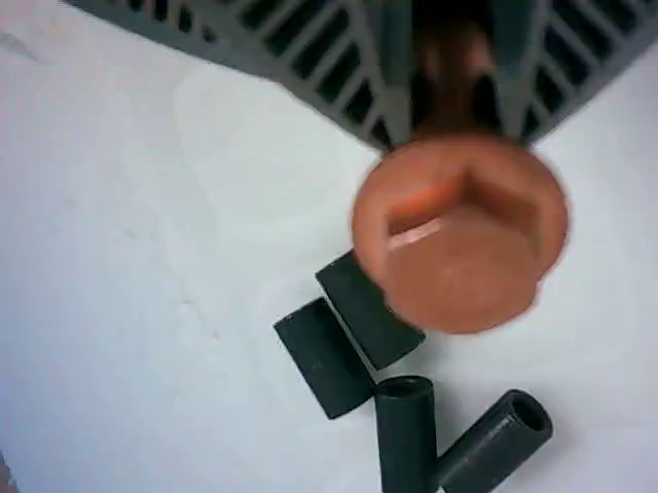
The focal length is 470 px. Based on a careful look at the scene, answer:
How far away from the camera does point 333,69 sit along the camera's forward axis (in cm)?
7.7

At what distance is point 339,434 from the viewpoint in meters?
0.24

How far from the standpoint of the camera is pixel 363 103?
83 mm

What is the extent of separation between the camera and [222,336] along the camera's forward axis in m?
0.23

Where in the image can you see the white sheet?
[154,257]

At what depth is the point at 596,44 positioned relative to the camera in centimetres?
6.8

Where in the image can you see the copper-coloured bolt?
[459,231]
